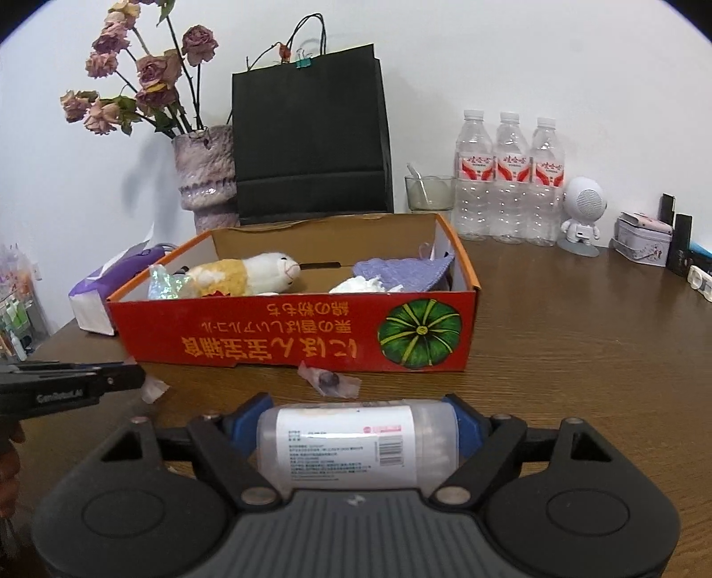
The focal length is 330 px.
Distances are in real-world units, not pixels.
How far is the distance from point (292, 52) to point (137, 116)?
1.010 ft

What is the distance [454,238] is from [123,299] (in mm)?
334

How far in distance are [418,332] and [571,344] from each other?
0.158m

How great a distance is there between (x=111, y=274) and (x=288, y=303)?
10.81 inches

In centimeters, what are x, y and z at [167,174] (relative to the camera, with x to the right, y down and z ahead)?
(-45.6, -35.1, 64.0)

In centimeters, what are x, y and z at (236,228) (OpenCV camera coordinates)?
(-17.2, -13.0, 43.4)

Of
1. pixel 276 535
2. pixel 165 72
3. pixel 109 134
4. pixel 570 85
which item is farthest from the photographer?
pixel 109 134

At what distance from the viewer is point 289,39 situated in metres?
0.438

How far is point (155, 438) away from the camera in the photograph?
0.071 metres

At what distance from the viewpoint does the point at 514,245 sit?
50.6 centimetres

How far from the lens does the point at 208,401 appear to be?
0.234 metres

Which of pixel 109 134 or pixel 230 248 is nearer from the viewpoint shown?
pixel 230 248

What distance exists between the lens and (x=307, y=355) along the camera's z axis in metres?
0.250

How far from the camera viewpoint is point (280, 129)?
44.8 cm

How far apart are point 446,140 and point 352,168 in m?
0.190

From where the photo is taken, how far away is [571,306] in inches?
12.60

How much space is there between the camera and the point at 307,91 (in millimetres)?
413

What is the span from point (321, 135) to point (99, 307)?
392 millimetres

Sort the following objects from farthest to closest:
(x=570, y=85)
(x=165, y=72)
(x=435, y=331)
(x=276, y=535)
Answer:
(x=570, y=85), (x=165, y=72), (x=435, y=331), (x=276, y=535)

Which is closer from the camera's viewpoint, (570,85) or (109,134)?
(570,85)

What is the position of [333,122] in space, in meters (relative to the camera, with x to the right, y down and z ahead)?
(-0.036, -0.293, 0.426)

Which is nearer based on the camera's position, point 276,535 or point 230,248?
point 276,535

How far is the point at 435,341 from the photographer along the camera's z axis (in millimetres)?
230
